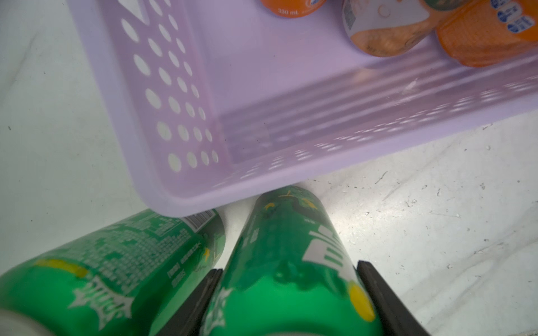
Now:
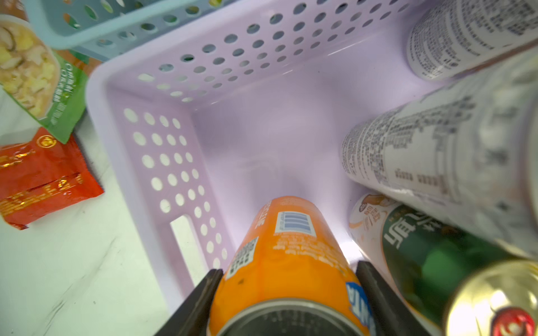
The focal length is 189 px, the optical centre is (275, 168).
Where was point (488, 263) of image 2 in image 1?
out of view
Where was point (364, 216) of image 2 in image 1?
out of view
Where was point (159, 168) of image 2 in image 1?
out of view
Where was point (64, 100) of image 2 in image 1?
out of view
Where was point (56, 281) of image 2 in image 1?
out of view
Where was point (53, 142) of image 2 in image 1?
out of view
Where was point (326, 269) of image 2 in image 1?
moved
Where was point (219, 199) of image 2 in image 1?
out of view
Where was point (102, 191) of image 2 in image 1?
out of view
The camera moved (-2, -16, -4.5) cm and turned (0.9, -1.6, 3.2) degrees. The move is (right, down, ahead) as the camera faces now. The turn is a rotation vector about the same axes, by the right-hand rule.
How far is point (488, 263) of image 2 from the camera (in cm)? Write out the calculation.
In image 1: out of view, so can't triangulate
Estimated depth ~ 7.4 cm
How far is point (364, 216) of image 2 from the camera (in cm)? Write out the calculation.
In image 1: out of view, so can't triangulate
Estimated depth ~ 15.6 cm
